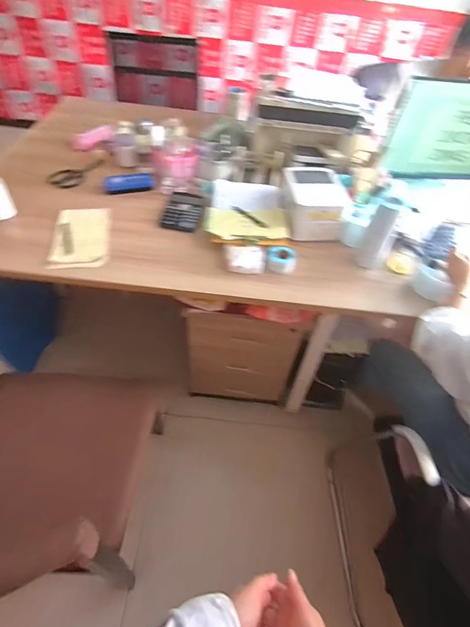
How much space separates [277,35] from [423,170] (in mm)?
1525

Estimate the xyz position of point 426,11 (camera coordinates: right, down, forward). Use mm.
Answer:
(1070, -1692, 1854)

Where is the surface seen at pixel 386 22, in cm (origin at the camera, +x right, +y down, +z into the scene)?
(87.6, -168.3, 191.4)

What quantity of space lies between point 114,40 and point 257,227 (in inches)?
80.40

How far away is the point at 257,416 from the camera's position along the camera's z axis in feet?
4.738

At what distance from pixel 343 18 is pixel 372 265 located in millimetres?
1875

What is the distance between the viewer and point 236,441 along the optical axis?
1415 millimetres

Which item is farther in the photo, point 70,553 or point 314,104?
point 314,104

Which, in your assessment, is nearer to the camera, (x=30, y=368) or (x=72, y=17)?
(x=30, y=368)

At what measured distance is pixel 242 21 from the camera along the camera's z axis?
2.011m

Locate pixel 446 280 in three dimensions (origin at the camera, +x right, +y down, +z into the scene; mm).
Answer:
(539, -87, 883)

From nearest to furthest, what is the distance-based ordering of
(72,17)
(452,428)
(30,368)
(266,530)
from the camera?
(452,428), (266,530), (30,368), (72,17)

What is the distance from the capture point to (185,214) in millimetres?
1029

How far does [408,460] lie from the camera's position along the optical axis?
943mm

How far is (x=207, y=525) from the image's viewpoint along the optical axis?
1.281 meters

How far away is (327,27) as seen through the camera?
1976 millimetres

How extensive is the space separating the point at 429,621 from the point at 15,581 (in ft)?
2.474

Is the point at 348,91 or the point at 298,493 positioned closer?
the point at 348,91

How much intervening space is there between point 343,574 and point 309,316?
82.0 centimetres

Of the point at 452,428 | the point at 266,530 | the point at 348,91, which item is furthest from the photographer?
the point at 266,530

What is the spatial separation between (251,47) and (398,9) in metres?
0.846

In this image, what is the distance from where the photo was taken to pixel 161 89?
2313mm

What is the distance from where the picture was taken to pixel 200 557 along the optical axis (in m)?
1.234
